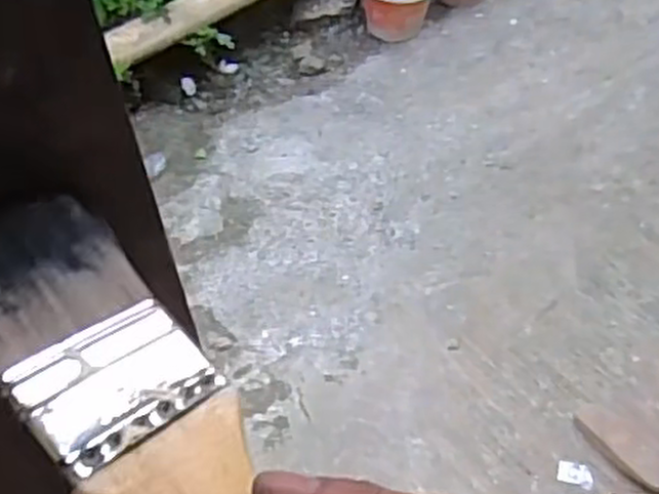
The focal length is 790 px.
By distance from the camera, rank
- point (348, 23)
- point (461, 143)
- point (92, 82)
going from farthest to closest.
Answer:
point (348, 23) > point (461, 143) > point (92, 82)

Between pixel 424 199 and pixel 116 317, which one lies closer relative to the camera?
pixel 116 317

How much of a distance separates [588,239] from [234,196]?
3.381 feet

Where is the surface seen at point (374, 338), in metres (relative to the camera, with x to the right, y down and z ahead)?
(0.113, 0.233, 2.004)

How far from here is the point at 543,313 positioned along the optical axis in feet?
6.711

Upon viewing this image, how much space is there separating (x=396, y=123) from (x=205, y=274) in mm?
799

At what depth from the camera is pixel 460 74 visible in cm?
272.6

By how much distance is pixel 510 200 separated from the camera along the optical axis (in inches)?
91.81

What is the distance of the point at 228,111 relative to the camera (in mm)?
2678

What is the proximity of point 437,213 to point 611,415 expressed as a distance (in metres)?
0.749

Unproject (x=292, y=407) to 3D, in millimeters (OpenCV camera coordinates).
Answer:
(-89, 384, 1885)

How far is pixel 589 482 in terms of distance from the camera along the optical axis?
1.703m

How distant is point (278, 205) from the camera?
2.348m

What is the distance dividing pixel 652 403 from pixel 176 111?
1.758 m

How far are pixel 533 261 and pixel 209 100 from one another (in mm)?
1247

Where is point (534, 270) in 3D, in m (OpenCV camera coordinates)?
(0.553, 0.063, 2.157)

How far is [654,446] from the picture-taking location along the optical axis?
1.734m

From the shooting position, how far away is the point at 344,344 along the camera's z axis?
1999 millimetres

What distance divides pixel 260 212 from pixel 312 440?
768 millimetres

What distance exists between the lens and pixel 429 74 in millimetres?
2719

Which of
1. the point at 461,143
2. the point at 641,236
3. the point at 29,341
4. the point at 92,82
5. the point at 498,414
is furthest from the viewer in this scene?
the point at 461,143

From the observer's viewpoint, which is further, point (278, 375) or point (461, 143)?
point (461, 143)
